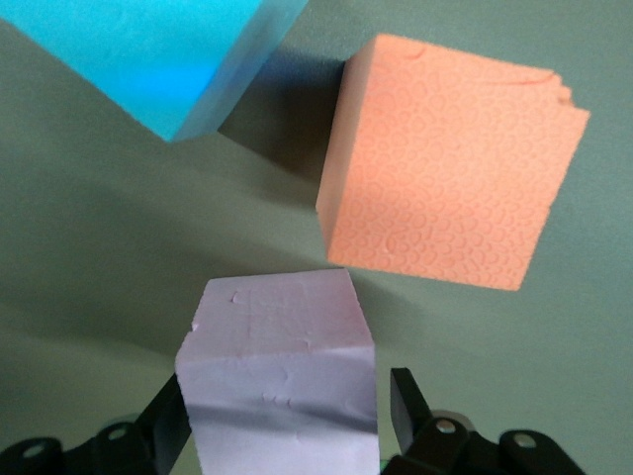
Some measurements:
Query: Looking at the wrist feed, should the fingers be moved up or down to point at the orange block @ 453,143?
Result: Up
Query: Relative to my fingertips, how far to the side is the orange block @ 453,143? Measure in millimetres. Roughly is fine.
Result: Right 45mm
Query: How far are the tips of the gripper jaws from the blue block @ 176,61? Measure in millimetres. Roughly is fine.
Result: ~128mm
